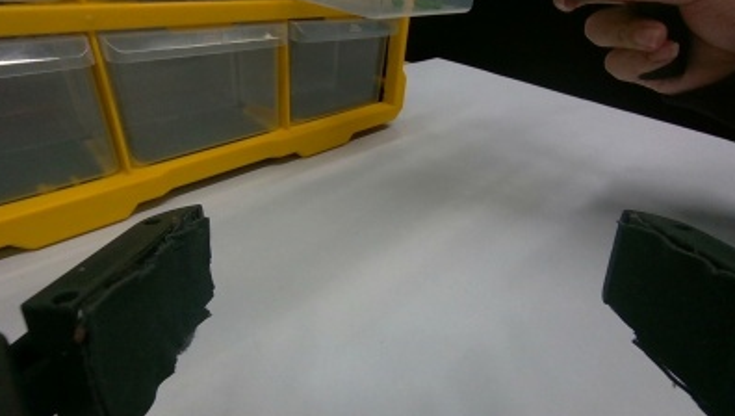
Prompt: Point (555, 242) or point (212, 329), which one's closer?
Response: Point (212, 329).

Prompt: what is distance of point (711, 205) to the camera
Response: 13.2 inches.

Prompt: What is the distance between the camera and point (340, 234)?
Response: 10.2 inches.

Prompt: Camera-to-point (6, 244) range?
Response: 8.3 inches.

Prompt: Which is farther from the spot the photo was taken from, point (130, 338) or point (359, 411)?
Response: Point (359, 411).

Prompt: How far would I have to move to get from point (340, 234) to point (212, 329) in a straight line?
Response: 3.8 inches.

